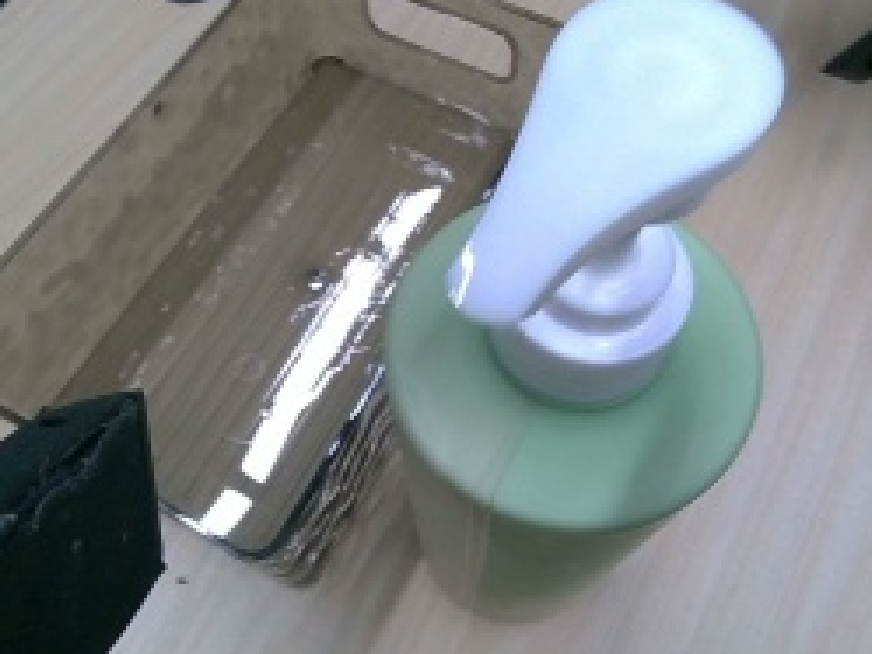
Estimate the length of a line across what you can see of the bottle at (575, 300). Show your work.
True span ≈ 7.4 cm
Edge pixels: (401, 288), (750, 314)
Span in pixels = sqrt((750 - 401)^2 + (314 - 288)^2) = 350 px
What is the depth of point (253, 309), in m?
0.37
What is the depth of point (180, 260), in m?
0.38
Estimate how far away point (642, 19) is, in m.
0.09
